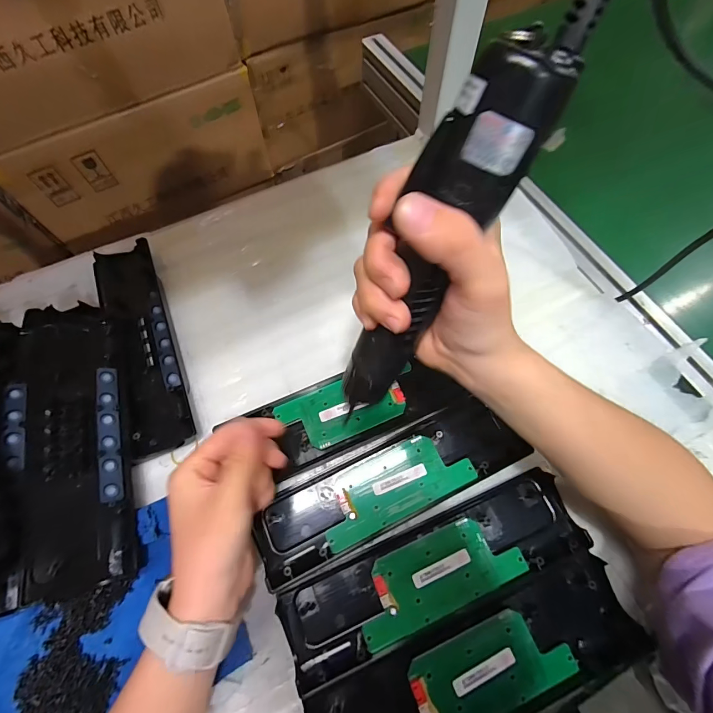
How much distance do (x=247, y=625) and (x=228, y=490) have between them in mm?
140

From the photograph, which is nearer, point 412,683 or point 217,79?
point 412,683

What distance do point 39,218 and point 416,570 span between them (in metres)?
1.018

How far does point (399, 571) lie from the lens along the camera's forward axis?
0.965 ft

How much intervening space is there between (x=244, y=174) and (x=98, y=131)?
12.65 inches

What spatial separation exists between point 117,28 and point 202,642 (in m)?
0.896

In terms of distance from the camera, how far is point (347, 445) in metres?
0.342

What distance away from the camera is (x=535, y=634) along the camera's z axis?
278 millimetres

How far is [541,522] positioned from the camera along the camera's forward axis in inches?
12.41

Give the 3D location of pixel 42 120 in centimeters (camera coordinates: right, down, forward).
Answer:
(-57.7, -43.3, 67.5)

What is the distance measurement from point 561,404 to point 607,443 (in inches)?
1.71

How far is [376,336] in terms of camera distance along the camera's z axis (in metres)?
0.214

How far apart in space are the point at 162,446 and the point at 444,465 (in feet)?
0.859

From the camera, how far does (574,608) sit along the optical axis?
0.288 meters

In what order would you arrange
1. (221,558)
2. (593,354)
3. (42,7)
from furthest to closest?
1. (42,7)
2. (593,354)
3. (221,558)

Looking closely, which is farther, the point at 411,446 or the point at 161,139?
the point at 161,139

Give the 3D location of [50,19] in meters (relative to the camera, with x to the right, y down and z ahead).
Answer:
(-0.487, -0.536, 0.585)

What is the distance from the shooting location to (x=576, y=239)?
1.454 ft

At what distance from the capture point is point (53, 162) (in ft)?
2.407

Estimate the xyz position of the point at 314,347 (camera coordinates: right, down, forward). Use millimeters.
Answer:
(-44, -9, 384)

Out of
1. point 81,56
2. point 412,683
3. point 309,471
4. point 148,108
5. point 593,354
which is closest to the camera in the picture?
point 412,683

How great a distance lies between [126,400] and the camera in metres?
0.352

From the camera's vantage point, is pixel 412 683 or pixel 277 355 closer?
pixel 412 683
